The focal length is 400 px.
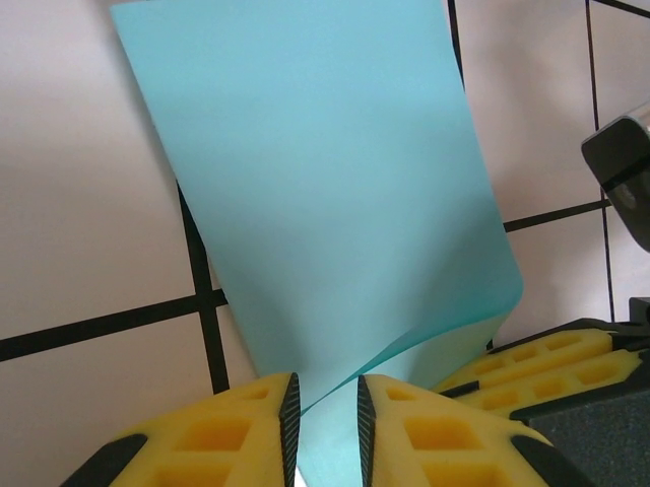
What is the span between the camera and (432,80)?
133mm

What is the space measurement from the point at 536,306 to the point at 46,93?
6.95 inches

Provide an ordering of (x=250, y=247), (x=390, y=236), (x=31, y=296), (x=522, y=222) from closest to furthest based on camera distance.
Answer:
(x=31, y=296), (x=250, y=247), (x=390, y=236), (x=522, y=222)

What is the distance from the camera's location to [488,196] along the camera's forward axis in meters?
0.148

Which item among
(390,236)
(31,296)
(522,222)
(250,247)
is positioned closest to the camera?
(31,296)

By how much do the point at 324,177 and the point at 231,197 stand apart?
0.027 meters

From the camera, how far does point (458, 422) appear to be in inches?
2.76

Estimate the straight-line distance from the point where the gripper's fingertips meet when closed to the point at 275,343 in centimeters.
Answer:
1.8

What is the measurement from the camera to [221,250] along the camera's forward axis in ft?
0.311

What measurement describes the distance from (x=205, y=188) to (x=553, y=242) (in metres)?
0.150

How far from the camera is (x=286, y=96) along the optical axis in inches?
4.09

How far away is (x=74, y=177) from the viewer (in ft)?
0.258

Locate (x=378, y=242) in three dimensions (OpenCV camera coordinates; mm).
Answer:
(16, -1, 120)

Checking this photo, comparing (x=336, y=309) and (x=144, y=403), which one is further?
(x=336, y=309)

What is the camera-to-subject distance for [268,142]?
0.332 ft

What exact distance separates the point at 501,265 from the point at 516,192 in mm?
30

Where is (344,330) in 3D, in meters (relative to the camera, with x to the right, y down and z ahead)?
(0.006, 0.024, 0.114)

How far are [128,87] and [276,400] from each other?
0.071 metres

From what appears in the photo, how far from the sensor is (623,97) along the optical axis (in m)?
0.211

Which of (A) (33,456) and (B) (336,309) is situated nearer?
(A) (33,456)

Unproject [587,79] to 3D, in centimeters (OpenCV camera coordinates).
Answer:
(12.6, -7.9, 19.0)

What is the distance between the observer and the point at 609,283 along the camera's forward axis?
20.2cm

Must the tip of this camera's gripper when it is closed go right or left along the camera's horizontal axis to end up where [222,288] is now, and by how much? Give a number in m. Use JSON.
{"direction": "left", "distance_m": 0.025}

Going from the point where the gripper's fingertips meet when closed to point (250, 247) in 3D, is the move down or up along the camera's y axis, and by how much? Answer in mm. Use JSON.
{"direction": "up", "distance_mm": 34}

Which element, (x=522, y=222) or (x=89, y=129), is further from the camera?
(x=522, y=222)

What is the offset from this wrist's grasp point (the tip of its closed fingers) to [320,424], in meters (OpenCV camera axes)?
(-0.002, 0.015, 0.015)

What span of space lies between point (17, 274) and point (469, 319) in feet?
0.429
